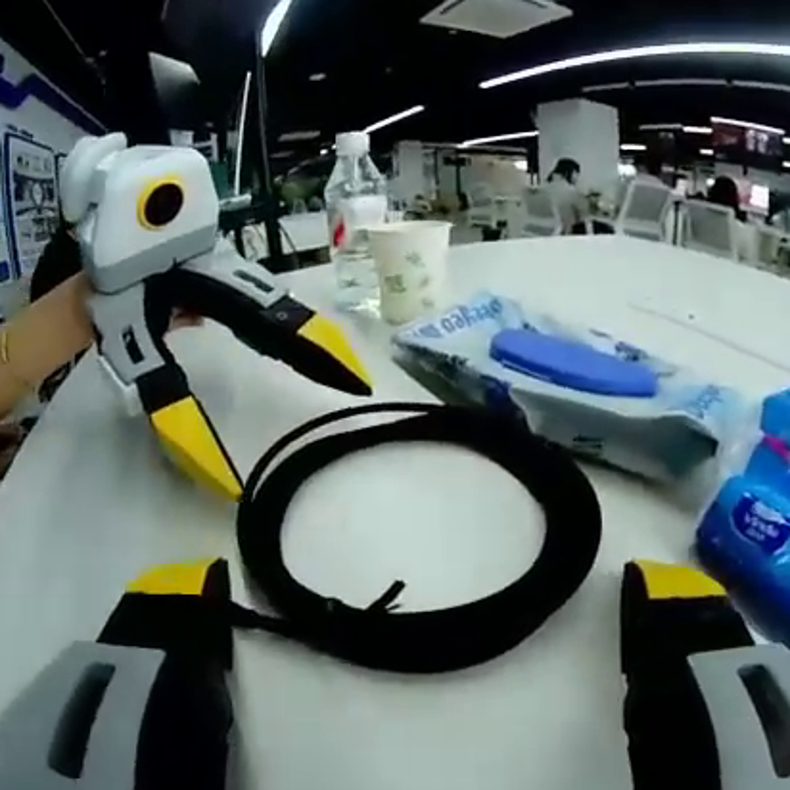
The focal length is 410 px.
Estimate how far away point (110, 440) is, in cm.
21.0
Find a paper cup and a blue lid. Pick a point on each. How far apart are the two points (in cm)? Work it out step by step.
Paper cup: pixel (409, 250), depth ≈ 30.6 cm
Blue lid: pixel (562, 361), depth ≈ 21.7 cm
Difference across the image ≈ 12.8 cm
Depth difference = 30.6 - 21.7 = 8.9 cm
Total distance = √(difference across the image² + depth difference²) = √(12.8² + 8.9²) = 15.6 cm
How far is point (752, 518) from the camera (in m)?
0.09
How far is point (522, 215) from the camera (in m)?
3.43
